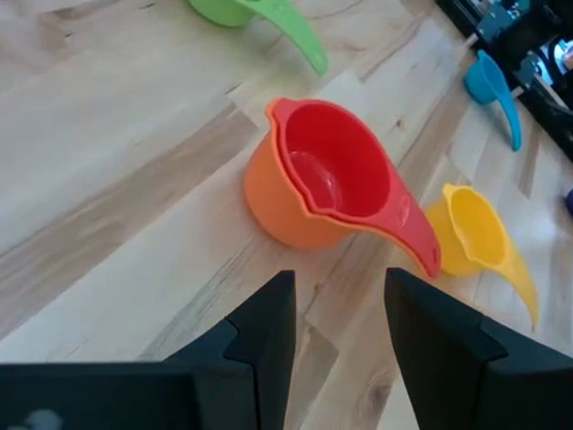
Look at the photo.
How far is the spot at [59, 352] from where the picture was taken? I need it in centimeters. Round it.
It's roughly 16 centimeters from the lens.
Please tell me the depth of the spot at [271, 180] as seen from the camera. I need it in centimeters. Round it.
Estimated at 21 centimeters.
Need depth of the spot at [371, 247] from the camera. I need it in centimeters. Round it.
The depth is 29 centimeters.
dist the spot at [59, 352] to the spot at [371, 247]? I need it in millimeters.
I get 204 millimeters.
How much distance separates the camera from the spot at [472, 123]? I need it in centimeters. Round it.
Close to 48 centimeters.
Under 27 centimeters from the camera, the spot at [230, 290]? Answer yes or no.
yes
